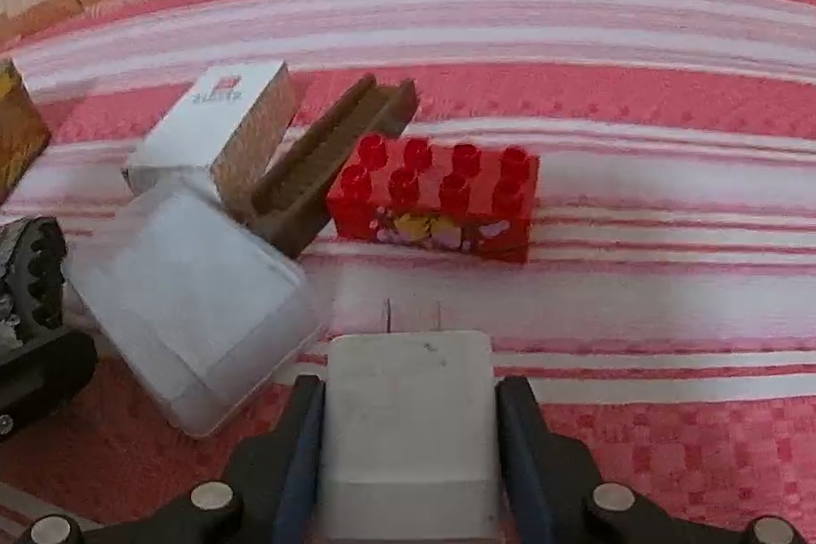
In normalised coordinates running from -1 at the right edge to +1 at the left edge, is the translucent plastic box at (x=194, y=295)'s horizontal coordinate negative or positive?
positive

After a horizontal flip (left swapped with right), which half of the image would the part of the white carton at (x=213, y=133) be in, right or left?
right

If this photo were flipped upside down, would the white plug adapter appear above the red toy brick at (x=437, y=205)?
yes

